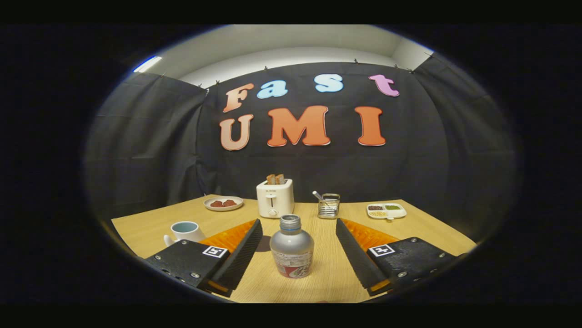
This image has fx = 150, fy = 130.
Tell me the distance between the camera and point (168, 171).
73.2 cm

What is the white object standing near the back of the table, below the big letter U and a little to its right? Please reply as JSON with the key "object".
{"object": "toaster"}

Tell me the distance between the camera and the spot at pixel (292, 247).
19.5 cm

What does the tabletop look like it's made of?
The tabletop looks like it's made of light-colored wood.

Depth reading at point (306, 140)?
84.9 cm

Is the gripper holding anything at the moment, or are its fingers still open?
The gripper's fingers are open and don't appear to be holding anything.

